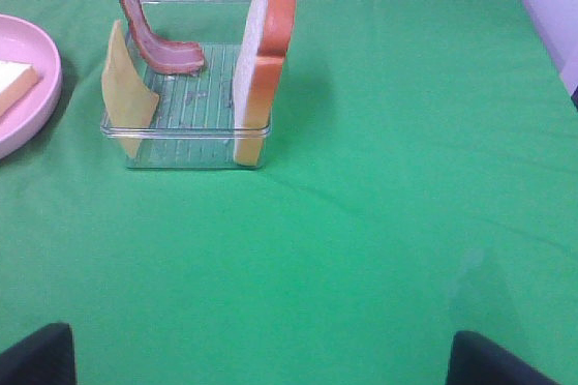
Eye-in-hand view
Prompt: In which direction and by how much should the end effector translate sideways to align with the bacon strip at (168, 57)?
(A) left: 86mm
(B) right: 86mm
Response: (A)

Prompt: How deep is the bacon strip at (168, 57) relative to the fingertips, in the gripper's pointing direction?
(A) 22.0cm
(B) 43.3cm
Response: (B)

